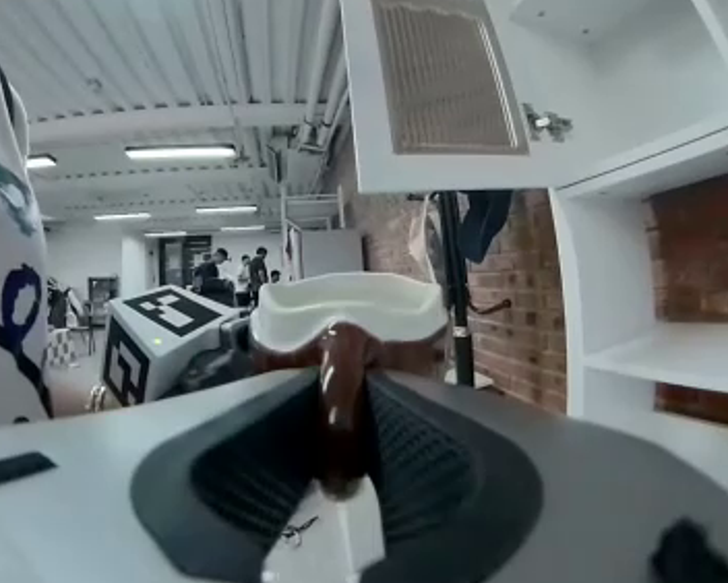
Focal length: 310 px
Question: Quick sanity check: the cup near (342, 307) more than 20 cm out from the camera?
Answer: no

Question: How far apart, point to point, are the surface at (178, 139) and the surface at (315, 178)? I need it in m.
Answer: Approximately 1.829 m.

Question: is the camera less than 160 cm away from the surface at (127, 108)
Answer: no

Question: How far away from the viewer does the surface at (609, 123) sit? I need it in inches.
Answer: Looks like 17.4 in.

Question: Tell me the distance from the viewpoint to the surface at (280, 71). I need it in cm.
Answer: The camera is 225.0 cm from the surface at (280, 71).

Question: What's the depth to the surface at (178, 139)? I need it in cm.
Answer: About 306.8 cm from the camera.

